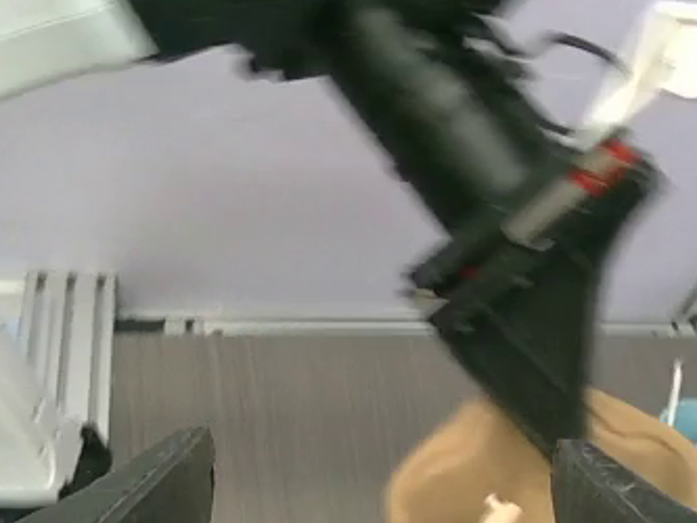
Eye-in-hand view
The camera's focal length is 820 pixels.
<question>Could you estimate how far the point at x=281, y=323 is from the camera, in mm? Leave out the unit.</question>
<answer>921</answer>
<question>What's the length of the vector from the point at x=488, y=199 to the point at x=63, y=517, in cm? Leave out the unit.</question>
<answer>22.6</answer>
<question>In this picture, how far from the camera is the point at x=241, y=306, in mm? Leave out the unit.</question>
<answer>955</answer>
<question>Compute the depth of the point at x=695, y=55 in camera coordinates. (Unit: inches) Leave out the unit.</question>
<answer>10.6</answer>
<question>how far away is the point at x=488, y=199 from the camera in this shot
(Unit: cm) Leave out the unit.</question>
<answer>30.0</answer>
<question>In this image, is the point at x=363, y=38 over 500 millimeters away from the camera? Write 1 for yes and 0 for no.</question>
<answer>0</answer>
